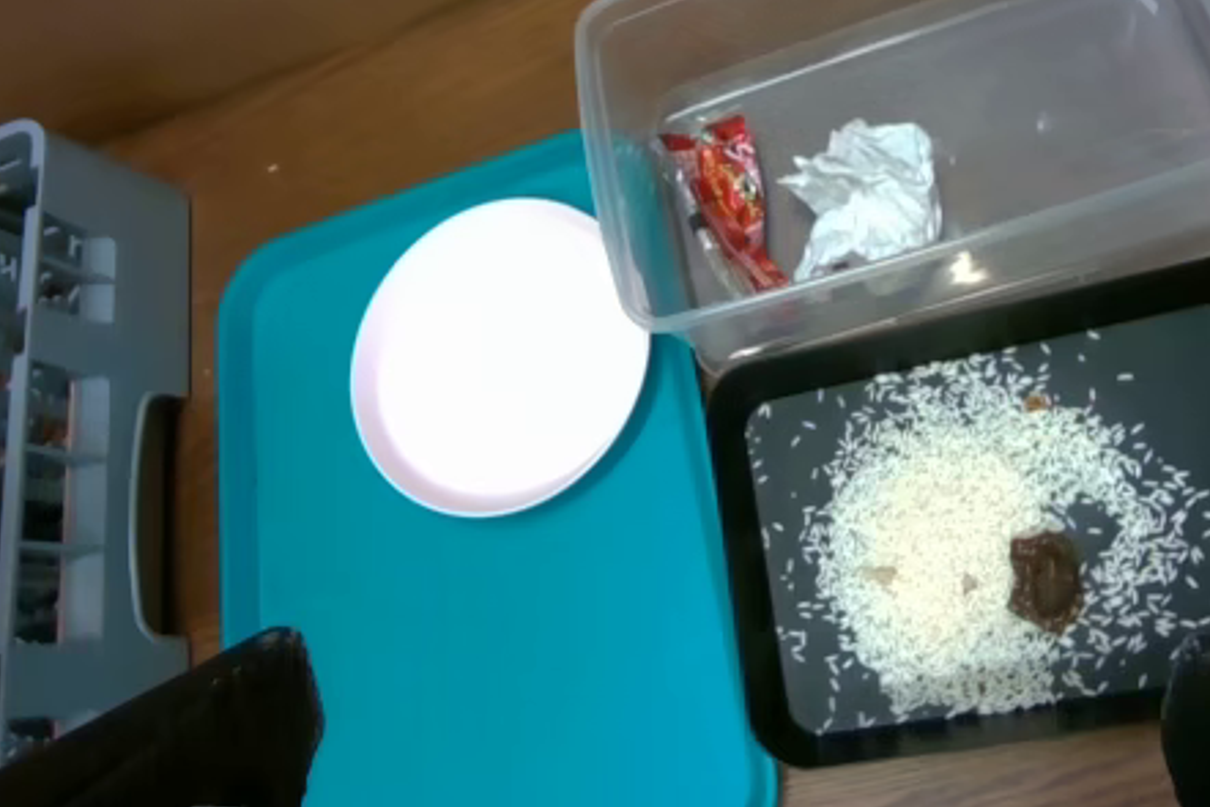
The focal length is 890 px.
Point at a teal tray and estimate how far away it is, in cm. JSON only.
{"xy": [521, 633], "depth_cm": 47.1}
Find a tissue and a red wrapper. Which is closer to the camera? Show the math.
Tissue: at (863, 181), depth ≈ 43.6 cm
Red wrapper: at (710, 154), depth ≈ 49.8 cm
Compare the depths: 43.6 < 49.8
Answer: tissue
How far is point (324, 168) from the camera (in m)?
0.607
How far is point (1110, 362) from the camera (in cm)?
42.9
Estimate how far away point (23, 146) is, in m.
0.550
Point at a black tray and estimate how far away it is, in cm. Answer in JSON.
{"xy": [1197, 370], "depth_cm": 41.7}
